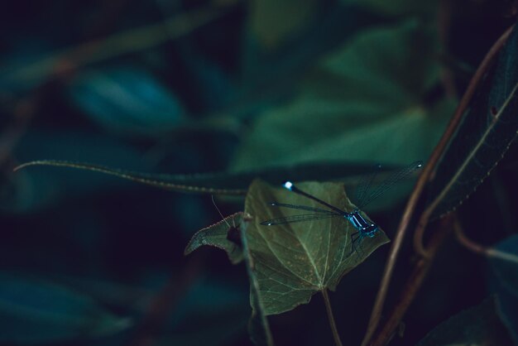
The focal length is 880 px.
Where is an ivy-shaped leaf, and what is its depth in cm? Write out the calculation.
Pixel: (291, 246)
Opposite edges: (185, 252), (387, 239)
Apparent size = √((387 − 185)² + (252 − 239)²) = 202 px
True size ≈ 4.5 cm
Depth = focal length × true size / apparent size = 880 × 4.5 / 202 = 19.6 cm
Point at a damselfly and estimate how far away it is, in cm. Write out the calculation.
Pixel: (337, 212)
Opposite edges: (261, 223), (421, 165)
Apparent size = √((421 − 261)² + (223 − 165)²) = 170 px
True size ≈ 3.8 cm
Depth = focal length × true size / apparent size = 880 × 3.8 / 170 = 19.7 cm
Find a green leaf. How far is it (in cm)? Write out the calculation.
Pixel: (357, 106)
Opposite edges: (232, 165), (438, 68)
Apparent size = √((438 − 232)² + (165 − 68)²) = 228 px
True size ≈ 7.6 cm
Depth = focal length × true size / apparent size = 880 × 7.6 / 228 = 29.3 cm
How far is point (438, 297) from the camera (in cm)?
28.4
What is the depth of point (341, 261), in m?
0.191
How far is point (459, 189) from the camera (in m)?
0.210
